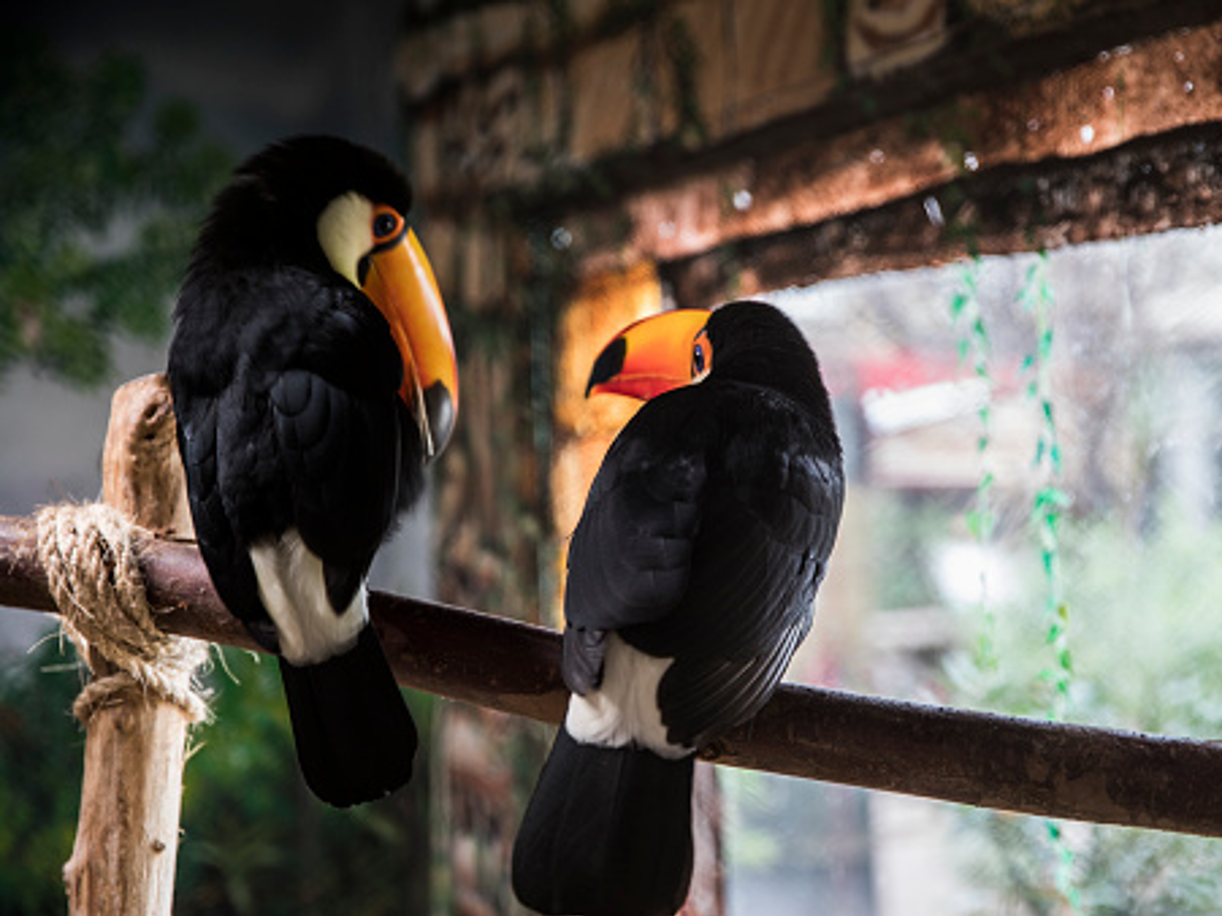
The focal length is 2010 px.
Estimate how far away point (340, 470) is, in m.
1.36
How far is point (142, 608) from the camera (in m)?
1.49
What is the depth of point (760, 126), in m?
2.07
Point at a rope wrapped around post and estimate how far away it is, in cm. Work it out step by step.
Location: (115, 611)
Edge pixels: (58, 505), (191, 722)
Size in the image = sqrt((191 - 58)^2 + (722 - 505)^2) = 255 px
Real size ≈ 19.0 cm
Depth = focal length * real size / size in the image = 2010 * 19.0 / 255 = 149.8 cm
